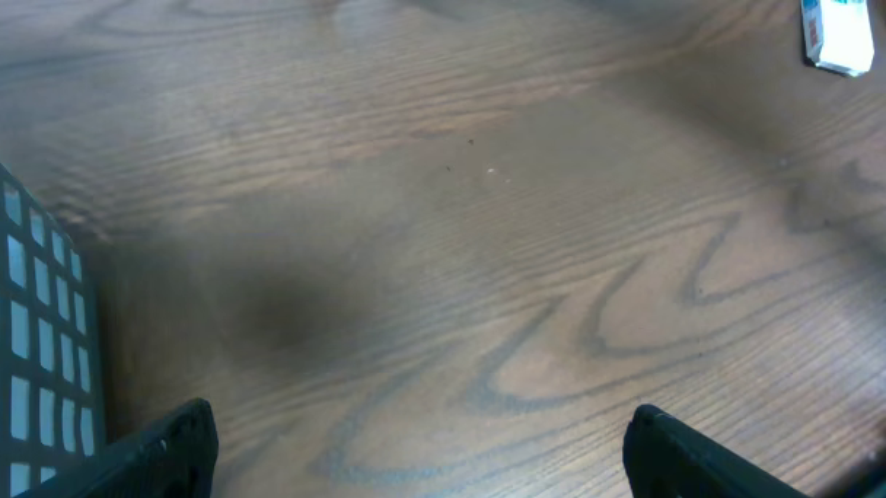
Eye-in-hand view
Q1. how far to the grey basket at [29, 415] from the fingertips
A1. 202 millimetres

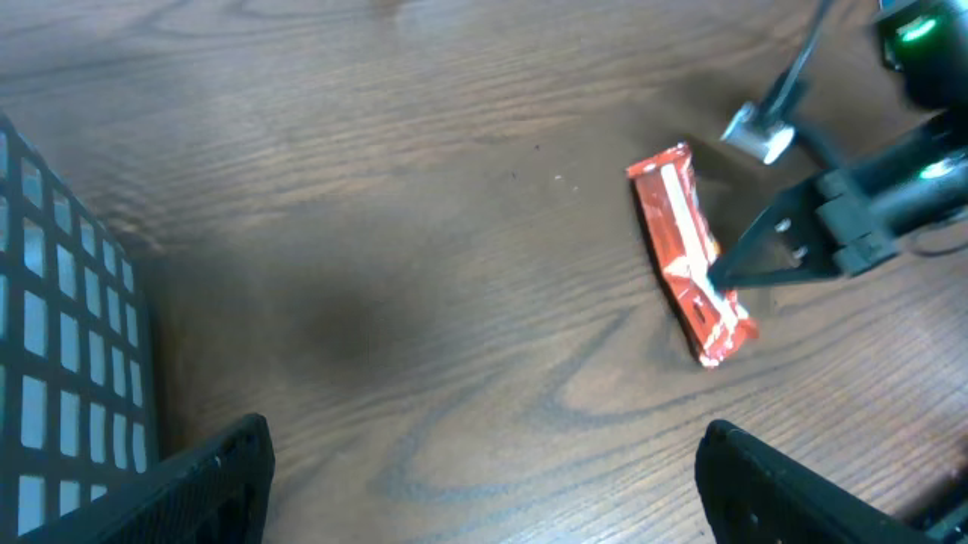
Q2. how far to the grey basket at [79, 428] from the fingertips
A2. 202 millimetres

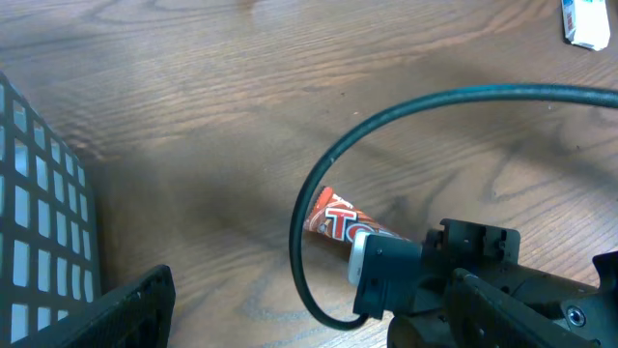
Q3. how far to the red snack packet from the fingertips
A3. 229 millimetres

